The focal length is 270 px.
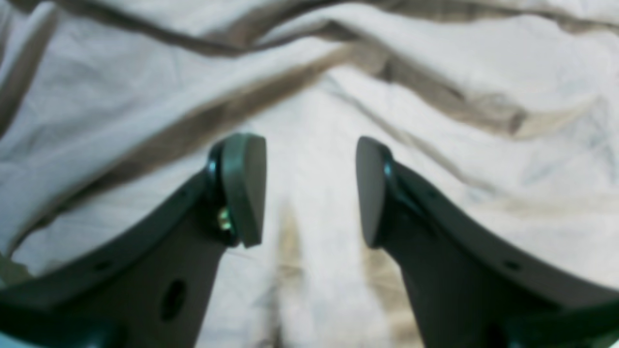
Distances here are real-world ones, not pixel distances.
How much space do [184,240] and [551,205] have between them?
0.209 metres

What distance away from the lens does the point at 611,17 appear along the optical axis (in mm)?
150

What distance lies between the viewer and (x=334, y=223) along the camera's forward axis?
0.547ft

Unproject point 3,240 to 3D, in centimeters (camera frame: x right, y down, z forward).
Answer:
(-20.7, 4.5, 17.4)

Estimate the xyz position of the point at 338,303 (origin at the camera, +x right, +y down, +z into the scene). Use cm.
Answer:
(1.9, 8.5, 17.4)

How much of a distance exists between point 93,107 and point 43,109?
3.3 centimetres

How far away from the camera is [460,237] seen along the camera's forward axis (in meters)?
0.061

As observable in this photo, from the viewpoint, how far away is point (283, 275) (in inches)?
6.78

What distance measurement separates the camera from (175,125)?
0.525 feet

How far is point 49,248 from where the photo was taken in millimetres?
175

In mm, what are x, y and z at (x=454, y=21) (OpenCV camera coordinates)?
(84, -89, 154)

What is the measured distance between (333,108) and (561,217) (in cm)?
16.0

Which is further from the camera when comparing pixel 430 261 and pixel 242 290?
pixel 242 290

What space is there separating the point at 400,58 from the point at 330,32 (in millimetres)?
43

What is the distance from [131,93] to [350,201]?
149mm

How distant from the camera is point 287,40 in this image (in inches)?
6.07

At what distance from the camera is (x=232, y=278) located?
174 mm

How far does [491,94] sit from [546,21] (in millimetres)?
53

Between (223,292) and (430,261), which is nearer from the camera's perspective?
(430,261)

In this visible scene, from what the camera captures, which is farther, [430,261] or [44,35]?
[44,35]

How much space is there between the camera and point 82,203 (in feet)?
0.557
